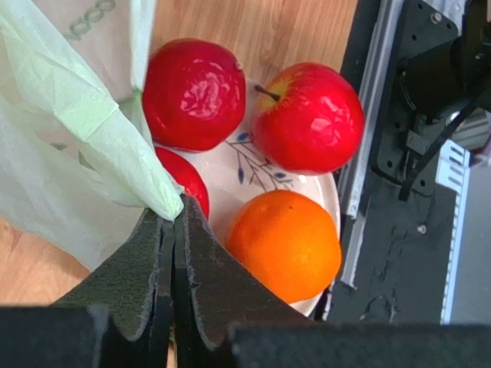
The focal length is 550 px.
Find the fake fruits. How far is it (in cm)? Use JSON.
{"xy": [194, 94], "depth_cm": 33.7}
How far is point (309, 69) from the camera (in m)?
0.382
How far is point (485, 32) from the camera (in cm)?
39.1
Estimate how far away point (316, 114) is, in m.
0.371
